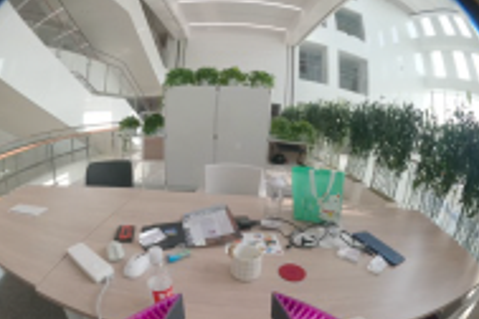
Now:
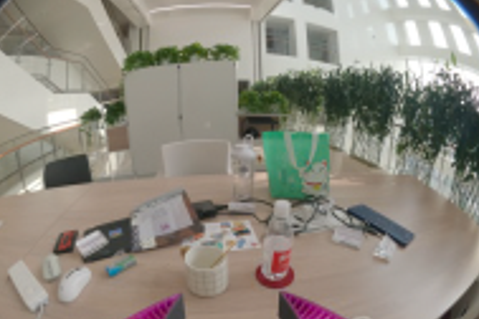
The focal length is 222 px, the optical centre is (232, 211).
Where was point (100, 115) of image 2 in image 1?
[138, 123]
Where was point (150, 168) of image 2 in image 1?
[182, 180]
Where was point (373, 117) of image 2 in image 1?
[393, 152]
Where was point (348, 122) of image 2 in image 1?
[370, 156]
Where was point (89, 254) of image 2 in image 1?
[150, 244]
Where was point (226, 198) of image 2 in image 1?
[259, 216]
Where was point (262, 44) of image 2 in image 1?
[295, 69]
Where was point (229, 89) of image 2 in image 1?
[263, 117]
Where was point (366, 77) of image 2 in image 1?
[389, 112]
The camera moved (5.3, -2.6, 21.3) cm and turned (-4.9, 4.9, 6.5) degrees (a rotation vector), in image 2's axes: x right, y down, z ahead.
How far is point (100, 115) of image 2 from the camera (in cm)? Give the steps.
Match in image 1: (138, 123)
Lens distortion: too large to triangulate
Depth by eye ≈ 253.1 cm
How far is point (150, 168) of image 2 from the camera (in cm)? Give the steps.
Match in image 1: (182, 180)
Lens distortion: small
Without the rotation = (182, 180) rotated by (4.9, -4.9, -6.5) degrees = (156, 167)
Disparity in x = 156 - 150 = 6 px, too small to triangulate
Depth by eye ≈ 296.9 cm
